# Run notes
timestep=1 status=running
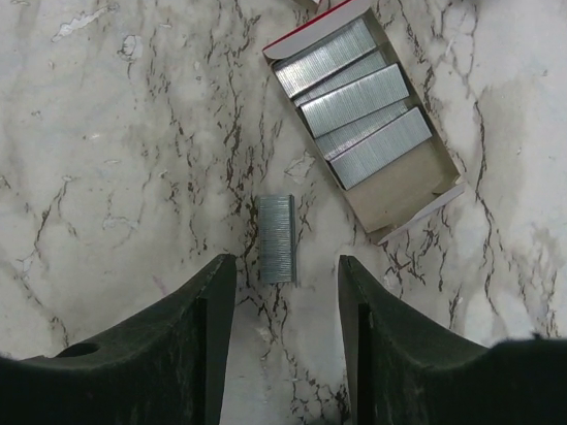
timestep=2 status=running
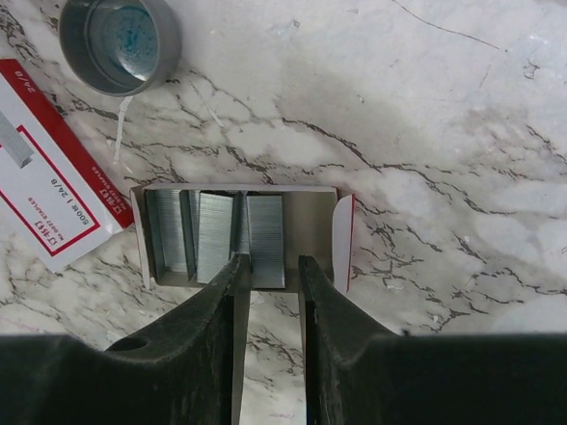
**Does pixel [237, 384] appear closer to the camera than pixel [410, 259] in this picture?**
yep

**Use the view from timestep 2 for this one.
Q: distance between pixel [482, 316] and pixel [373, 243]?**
I get 5.2 cm.

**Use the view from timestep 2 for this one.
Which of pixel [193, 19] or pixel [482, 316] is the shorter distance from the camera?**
Pixel [193, 19] is closer to the camera.

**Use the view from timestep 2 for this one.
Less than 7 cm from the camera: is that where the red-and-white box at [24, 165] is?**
nope

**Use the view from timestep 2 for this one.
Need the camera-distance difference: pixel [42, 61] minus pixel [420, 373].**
Around 11.1 cm, I think.

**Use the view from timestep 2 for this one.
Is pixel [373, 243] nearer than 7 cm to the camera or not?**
nope

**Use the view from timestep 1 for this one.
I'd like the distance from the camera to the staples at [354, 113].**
I'd estimate 15.0 cm.

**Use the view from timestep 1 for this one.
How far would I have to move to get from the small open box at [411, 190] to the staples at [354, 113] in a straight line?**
Close to 3.6 cm.

